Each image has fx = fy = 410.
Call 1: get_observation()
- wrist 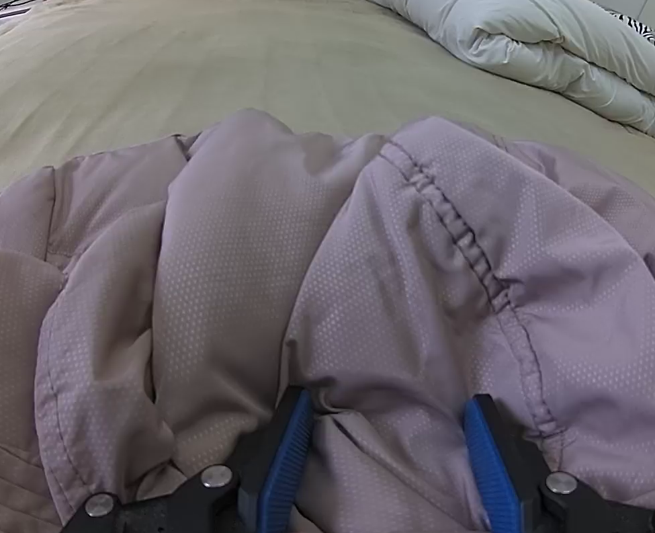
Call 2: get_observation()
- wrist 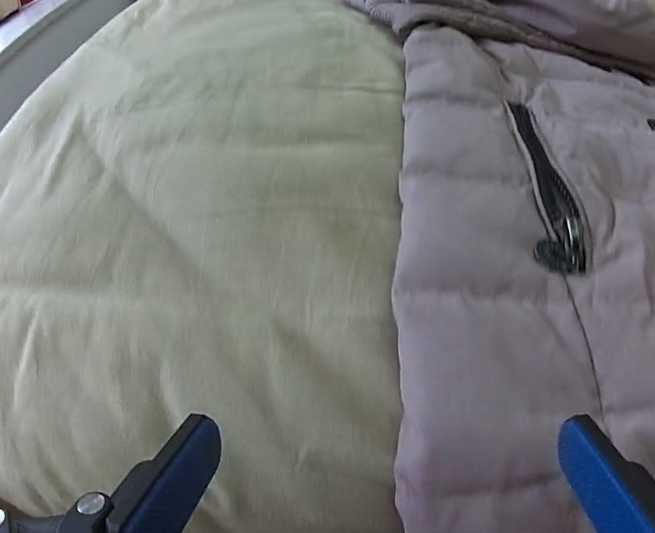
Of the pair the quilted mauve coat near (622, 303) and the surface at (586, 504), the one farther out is the quilted mauve coat near (622, 303).
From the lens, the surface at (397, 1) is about 336mm away.
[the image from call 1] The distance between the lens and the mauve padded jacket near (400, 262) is 136mm.
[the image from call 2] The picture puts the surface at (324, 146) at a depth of 237mm.
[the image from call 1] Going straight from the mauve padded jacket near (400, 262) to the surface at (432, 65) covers 574mm.
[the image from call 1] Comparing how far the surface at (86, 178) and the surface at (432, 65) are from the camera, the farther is the surface at (432, 65).
